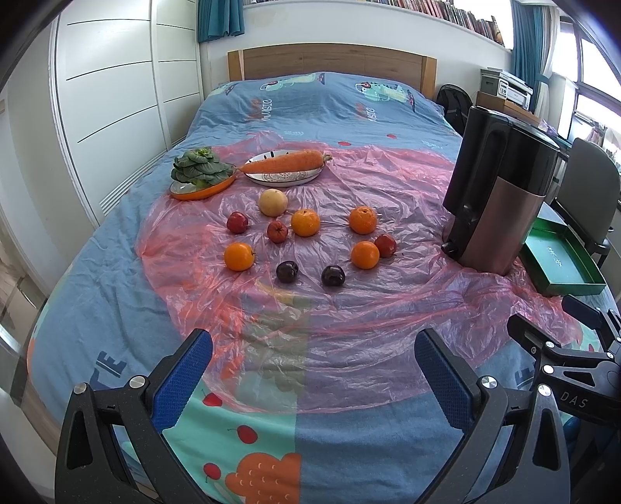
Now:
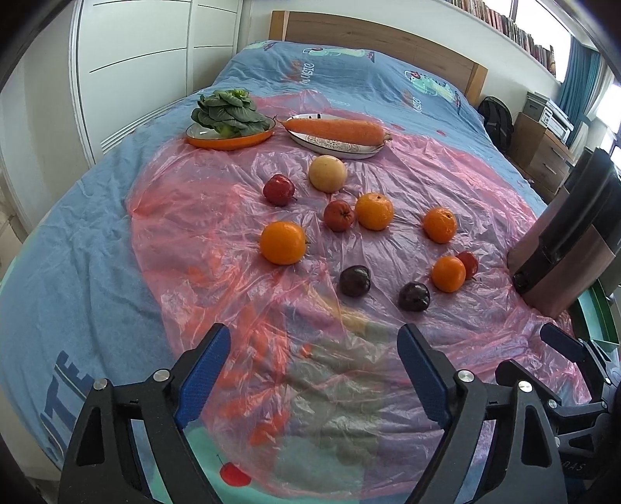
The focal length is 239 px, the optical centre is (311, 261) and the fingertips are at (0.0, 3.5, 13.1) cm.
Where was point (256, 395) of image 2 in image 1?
[223, 346]
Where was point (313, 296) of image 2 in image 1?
[258, 285]
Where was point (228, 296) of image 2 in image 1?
[206, 292]
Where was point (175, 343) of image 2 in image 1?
[176, 321]
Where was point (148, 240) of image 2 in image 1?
[155, 270]
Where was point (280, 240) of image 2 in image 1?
[235, 256]
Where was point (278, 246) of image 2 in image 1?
[234, 259]
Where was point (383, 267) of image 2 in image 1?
[310, 260]
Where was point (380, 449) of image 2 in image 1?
[306, 379]
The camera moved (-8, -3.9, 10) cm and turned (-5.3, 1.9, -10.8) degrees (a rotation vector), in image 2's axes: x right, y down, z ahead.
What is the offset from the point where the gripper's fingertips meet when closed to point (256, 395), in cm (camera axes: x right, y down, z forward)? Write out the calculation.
In image 1: (223, 346)
Lens distortion: too large to triangulate
Depth by eye ~ 13.9 cm
Right of the camera ~ -3.7 cm
Down from the camera ~ 8.9 cm
Offset = (right, down, depth) - fingertips = (-3.7, 8.9, 13.9) - (0.0, 3.5, 13.1) = (-3.7, 5.4, 0.8) cm
Between the fingers? no
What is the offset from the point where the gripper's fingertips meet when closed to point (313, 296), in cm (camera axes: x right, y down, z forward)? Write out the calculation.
In image 1: (258, 285)
Lens distortion: small
Corrected for the turn = (258, 285) rotated by (5.3, -1.9, 10.8) degrees = (248, 252)
Disparity in x = 248 - 313 = -65 px
Pixels from centre = 248 - 311 = -63 px
Depth = (focal length * move right - pixels from centre * move ahead) / disparity = (239 * (-8) - (-63) * 10) / (-65) = (-1912 - (-630)) / (-65) = -1282 / (-65) = 19.7 cm
Right of the camera = (x - centre x) * depth / focal length = (313 - 311) * 19.7 / 239 = 0.2 cm
Down from the camera = (y - centre y) * depth / focal length = (296 - 261) * 19.7 / 239 = 2.9 cm
Offset = (right, down, depth) - fingertips = (0.2, 2.9, 19.7) - (0.0, 3.5, 13.1) = (0.2, -0.6, 6.6) cm
Between the fingers? no
